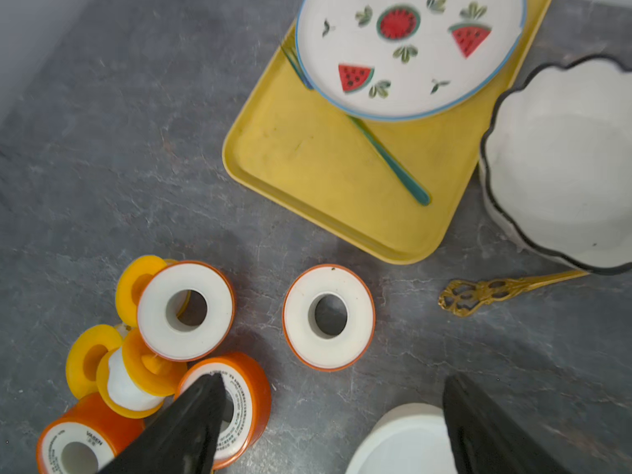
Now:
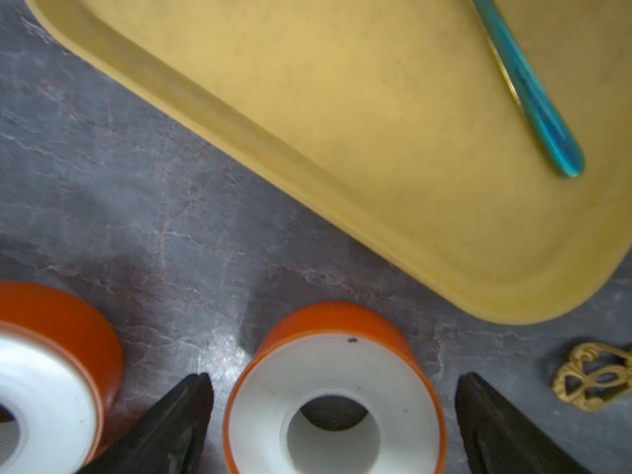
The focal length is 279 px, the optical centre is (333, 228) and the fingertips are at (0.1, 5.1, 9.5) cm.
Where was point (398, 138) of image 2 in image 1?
[353, 198]
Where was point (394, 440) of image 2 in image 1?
[353, 313]
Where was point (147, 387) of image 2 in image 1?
[245, 320]
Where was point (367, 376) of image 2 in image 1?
[339, 284]
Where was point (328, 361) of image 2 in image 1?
[323, 279]
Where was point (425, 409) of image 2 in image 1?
[365, 298]
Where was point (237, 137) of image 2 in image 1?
[291, 203]
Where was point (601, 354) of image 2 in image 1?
[463, 286]
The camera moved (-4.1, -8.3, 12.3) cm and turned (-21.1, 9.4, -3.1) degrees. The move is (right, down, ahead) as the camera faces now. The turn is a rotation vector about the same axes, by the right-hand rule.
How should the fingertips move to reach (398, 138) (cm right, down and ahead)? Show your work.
Same point in image 1: (353, 198)
Lens distortion: small
Corrected for the turn = (353, 198) rotated by (21.1, -9.4, 3.1) degrees = (311, 84)
Parallax in x = 311 − 398 = -87 px
Pixels from centre = 311 − 333 = -22 px
Depth = (focal length × move right − pixels from centre × move ahead) / parallax = (279 × (-4.1) − (-22) × 12.3) / (-87) = (-1143.9 − (-270.6)) / (-87) = -873.3 / (-87) = 10.0 cm
Right of the camera ≈ 2.3 cm
Down from the camera ≈ -3.0 cm
Offset = (right, down, depth) − fingertips = (2.3, -3.0, 10.0) − (0.1, 5.1, 9.5) = (2.2, -8.1, 0.5) cm
Would closing now pinch that exact spot? no
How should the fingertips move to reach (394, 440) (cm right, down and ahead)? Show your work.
Same point in image 1: (353, 313)
Lens distortion: small
Corrected for the turn = (353, 313) rotated by (21.1, -9.4, 3.1) degrees = (305, 207)
Parallax in y = 207 − 440 = -233 px
Pixels from centre = 207 − 228 = -21 px
Depth = (focal length × move down − pixels from centre × move ahead) / parallax = (279 × (-8.3) − (-21) × 12.3) / (-233) = (-2315.7 − (-258.3)) / (-233) = -2057.4 / (-233) = 8.8 cm
Right of the camera ≈ 2.0 cm
Down from the camera ≈ 6.2 cm
Offset = (right, down, depth) − fingertips = (2.0, 6.2, 8.8) − (0.1, 5.1, 9.5) = (1.9, 1.1, -0.7) cm
Would closing now pinch that exact spot? yes
